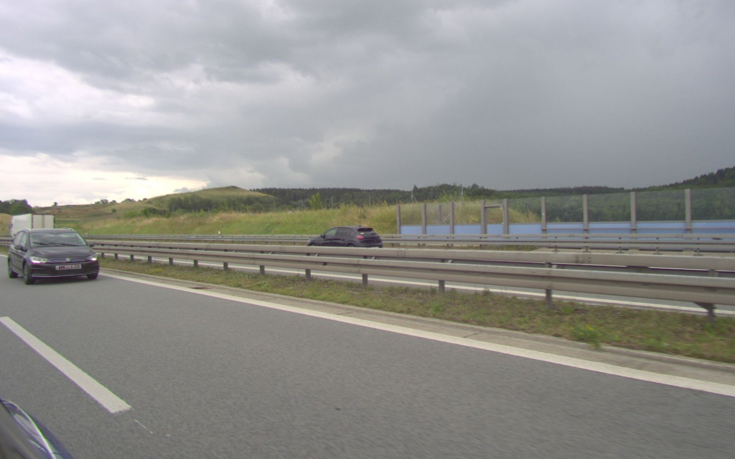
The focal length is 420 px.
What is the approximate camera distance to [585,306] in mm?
6525

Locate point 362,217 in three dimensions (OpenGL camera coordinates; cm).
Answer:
(-40, 92, -3364)

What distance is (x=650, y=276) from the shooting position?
5328mm

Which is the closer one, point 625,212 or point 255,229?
point 625,212

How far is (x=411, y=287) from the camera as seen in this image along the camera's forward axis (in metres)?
9.41

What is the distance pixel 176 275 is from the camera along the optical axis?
1393 centimetres

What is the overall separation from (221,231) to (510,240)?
34.3m

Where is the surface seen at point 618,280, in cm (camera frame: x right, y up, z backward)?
(338, -67, -560)

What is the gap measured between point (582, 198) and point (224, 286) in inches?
655

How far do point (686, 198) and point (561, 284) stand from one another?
1528 cm

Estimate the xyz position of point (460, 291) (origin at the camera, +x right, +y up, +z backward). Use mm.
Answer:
(1805, -1169, -8114)

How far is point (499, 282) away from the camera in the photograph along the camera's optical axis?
22.0 ft

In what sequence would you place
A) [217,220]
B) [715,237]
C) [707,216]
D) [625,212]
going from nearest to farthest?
[715,237] < [707,216] < [625,212] < [217,220]

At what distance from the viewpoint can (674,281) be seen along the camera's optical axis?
5163 millimetres

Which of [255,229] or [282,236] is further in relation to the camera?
[255,229]

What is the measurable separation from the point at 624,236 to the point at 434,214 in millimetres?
13331

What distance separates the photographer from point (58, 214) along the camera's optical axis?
195ft

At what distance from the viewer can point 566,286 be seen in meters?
6.04

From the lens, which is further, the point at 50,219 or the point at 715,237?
the point at 50,219

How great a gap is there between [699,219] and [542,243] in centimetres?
607

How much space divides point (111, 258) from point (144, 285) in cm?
1352

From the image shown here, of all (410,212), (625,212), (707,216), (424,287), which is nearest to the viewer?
(424,287)

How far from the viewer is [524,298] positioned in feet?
24.1
